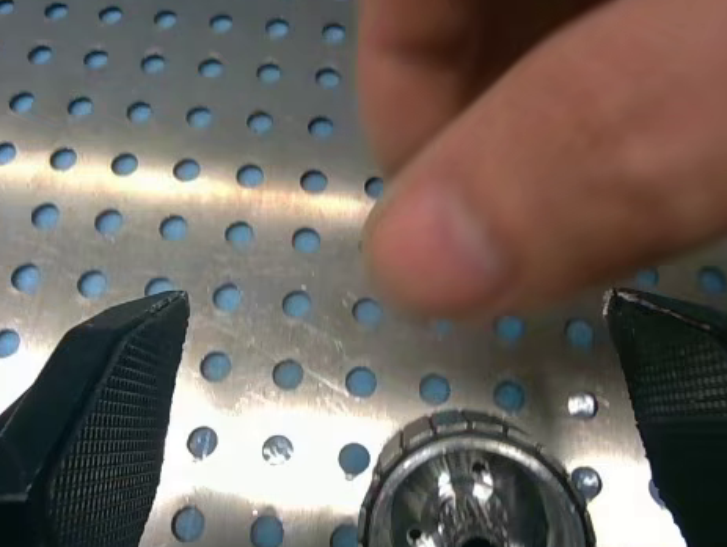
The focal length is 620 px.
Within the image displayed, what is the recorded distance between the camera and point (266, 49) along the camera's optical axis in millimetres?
176

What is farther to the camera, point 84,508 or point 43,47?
point 43,47

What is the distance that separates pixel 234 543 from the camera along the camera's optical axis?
13.0 centimetres

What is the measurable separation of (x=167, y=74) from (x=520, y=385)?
0.409 feet

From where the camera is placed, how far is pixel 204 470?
13.4 centimetres

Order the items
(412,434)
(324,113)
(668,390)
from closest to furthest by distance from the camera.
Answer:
(668,390), (412,434), (324,113)

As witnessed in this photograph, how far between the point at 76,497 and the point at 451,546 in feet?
0.261

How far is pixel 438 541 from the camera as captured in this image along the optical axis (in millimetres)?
122

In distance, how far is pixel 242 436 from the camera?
0.137 meters

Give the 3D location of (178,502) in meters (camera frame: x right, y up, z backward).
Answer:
(-0.039, -0.048, -0.132)

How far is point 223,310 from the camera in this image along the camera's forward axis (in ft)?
0.483

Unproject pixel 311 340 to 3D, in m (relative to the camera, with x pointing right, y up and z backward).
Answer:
(-0.012, -0.016, -0.146)

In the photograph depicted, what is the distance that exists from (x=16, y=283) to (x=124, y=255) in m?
0.027

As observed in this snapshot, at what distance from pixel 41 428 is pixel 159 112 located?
12.2 cm

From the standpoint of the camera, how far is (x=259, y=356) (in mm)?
144

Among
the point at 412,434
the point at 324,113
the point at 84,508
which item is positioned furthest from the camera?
the point at 324,113

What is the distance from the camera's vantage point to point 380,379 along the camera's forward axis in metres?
0.144

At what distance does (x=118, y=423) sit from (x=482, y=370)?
0.302ft

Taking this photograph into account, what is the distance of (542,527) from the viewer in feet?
0.394

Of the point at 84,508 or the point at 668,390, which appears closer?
the point at 84,508

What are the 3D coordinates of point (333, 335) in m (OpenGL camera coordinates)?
(-0.007, -0.014, -0.147)

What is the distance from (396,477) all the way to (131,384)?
67 millimetres

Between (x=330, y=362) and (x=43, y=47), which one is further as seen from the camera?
(x=43, y=47)
